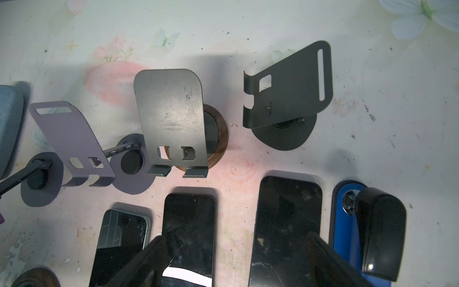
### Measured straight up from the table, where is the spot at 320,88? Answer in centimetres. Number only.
8.4

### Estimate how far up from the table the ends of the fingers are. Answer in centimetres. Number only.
11.7

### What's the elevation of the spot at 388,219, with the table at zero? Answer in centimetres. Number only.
5.9

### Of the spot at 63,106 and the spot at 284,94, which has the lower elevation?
spot at 284,94

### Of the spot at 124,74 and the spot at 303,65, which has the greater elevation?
spot at 303,65

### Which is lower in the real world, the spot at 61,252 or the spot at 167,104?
spot at 61,252

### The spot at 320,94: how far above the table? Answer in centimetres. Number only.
8.3

